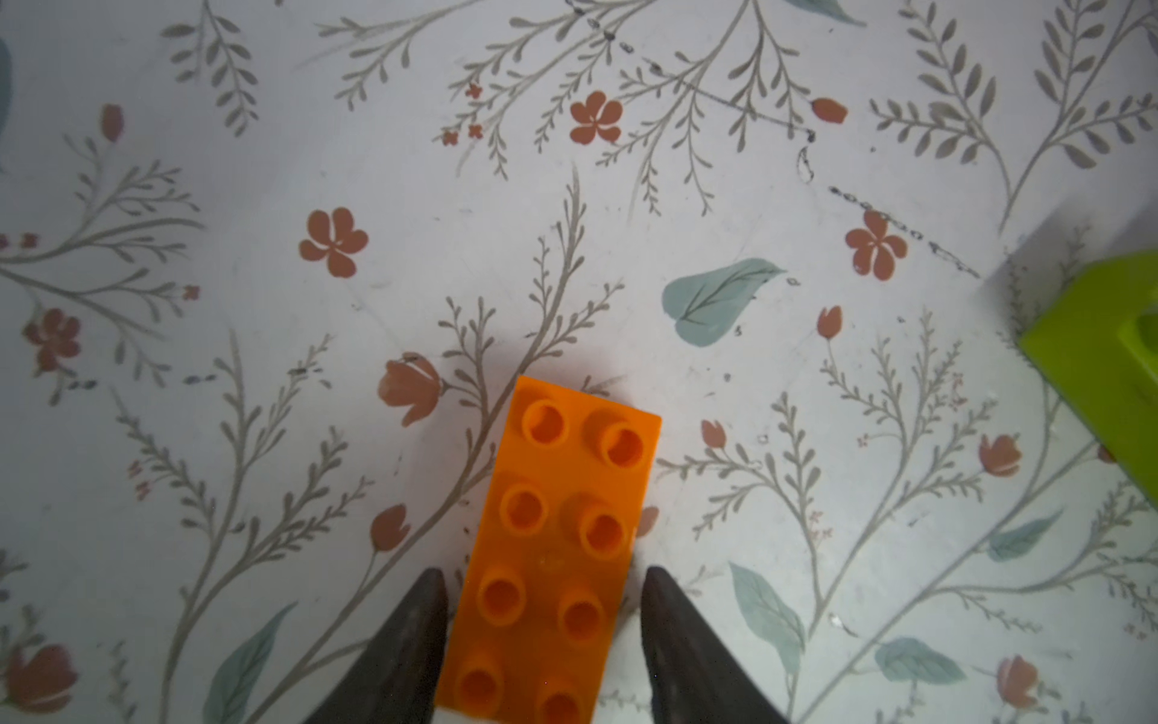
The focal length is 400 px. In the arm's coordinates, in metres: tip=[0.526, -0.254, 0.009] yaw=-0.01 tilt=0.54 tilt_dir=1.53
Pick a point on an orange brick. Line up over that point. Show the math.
Orange brick: pixel (559, 550)
Going straight down, the gripper lands at: (551, 587)
Error right in the picture ≈ 0.001 m
Error up in the picture ≈ 0.014 m
Picture right, in the arm's axes = (cos(yaw), sin(yaw)) = (cos(-0.01), sin(-0.01)) = (1.000, -0.010)
Picture up, in the arm's axes = (-sin(yaw), cos(yaw)) = (0.010, 1.000)
Move = error right * picture right + error up * picture up = 0.001 * (1.000, -0.010) + 0.014 * (0.010, 1.000) = (0.001, 0.014) m
Target = tip + move = (0.526, -0.254) + (0.001, 0.014) = (0.527, -0.240) m
Length of the move = sqrt(0.001^2 + 0.014^2) = 0.014 m
Already lined up (within 0.02 m)? 0.014 < 0.02, so yes
